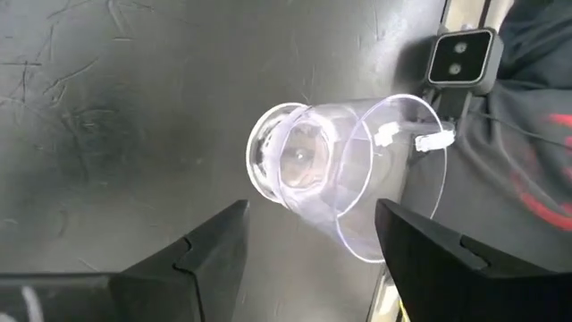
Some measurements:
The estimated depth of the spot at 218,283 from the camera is 2.8 inches.
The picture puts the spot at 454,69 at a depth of 9.3 inches.
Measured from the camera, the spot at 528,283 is 1.8 inches away.
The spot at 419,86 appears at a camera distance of 10.2 inches.
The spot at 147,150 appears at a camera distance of 5.8 inches.
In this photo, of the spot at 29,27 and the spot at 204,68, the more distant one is the spot at 204,68.
